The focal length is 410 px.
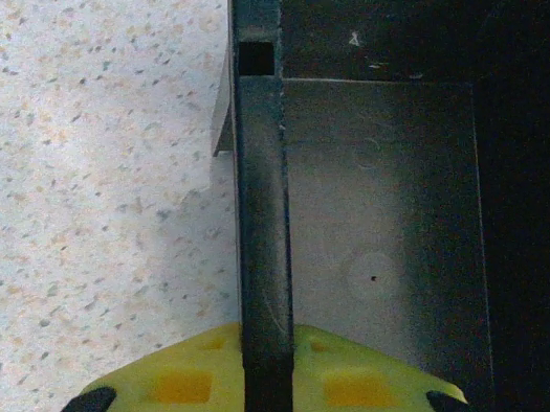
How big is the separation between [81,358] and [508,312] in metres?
0.160

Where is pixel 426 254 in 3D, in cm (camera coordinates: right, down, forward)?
(6.1, 2.0, 16.6)

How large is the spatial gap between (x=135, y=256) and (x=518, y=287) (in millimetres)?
142

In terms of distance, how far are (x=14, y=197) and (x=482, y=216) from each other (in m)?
0.179

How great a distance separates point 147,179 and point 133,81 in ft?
0.124

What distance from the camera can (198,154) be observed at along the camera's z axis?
0.508 feet

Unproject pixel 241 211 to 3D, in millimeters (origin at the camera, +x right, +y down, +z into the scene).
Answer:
(-6, 1, 77)

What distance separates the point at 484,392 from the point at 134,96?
0.180 m

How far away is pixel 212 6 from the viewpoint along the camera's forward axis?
158mm

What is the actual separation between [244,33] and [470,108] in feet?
0.411

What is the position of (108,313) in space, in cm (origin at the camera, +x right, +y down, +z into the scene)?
(-6.1, 3.9, 14.7)

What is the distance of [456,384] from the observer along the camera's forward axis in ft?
0.544

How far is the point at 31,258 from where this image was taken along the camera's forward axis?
14.3 centimetres

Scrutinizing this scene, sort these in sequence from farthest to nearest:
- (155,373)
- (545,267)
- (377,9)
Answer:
(545,267), (377,9), (155,373)

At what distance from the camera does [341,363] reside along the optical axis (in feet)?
0.236

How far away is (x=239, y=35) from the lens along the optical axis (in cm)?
7.6

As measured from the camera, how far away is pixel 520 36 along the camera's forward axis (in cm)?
13.3

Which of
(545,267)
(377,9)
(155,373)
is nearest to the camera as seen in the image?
(155,373)

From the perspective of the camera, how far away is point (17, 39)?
0.473 ft

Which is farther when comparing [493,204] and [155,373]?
[493,204]

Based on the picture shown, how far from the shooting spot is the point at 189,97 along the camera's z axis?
15.5 cm

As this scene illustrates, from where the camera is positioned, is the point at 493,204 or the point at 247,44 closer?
the point at 247,44
